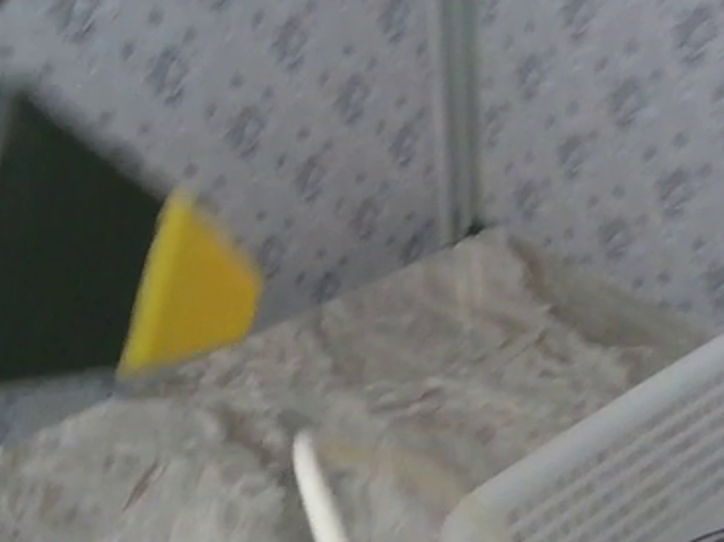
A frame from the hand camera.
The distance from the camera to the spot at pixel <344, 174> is 77.8 centimetres.
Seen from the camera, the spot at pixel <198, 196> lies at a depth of 69.5 centimetres.
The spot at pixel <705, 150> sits 60.2 centimetres from the camera.
